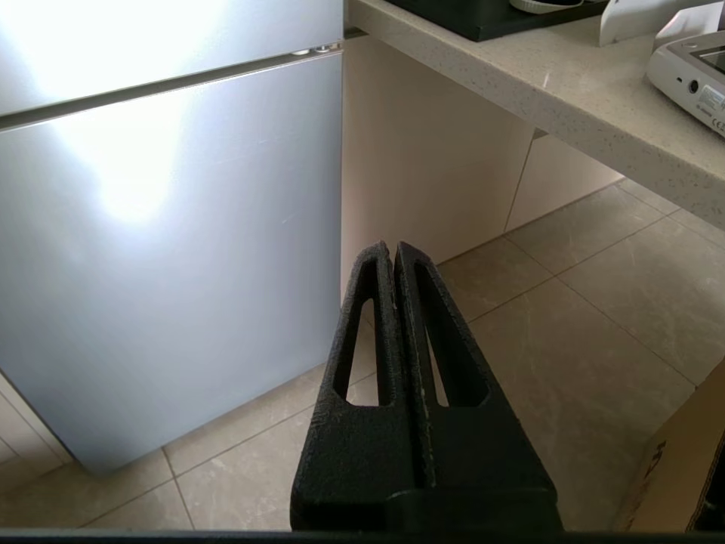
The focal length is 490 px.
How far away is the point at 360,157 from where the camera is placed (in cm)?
100.3

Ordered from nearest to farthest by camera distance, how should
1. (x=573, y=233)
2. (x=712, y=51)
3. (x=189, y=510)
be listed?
1. (x=712, y=51)
2. (x=189, y=510)
3. (x=573, y=233)

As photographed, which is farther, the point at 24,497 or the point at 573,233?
the point at 573,233

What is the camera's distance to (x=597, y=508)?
3.479 feet

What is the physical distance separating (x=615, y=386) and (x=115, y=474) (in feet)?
4.050

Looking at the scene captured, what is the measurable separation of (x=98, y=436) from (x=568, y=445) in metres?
1.032

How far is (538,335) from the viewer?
138.1 cm

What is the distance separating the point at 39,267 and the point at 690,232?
1898mm

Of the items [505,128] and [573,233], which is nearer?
[505,128]

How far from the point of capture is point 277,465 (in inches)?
43.24

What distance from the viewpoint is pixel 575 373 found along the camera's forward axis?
1297 mm

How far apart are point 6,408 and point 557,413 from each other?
1199mm

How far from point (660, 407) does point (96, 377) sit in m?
1.293

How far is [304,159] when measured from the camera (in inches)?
32.34

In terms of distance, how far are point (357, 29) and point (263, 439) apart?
889 millimetres

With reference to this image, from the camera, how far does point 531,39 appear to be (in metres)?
0.627

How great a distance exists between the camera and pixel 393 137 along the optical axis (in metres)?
1.022

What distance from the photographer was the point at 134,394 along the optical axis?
92.7cm

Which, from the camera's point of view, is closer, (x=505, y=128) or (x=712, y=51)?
(x=712, y=51)

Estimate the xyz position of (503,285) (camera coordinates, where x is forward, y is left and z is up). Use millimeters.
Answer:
(1510, -431, -42)

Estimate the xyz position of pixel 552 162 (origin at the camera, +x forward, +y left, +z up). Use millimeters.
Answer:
(1437, -553, 318)

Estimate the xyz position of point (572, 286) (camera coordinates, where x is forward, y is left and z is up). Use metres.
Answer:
(1.514, -0.645, -0.046)

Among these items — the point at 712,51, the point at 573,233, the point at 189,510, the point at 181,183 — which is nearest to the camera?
the point at 712,51
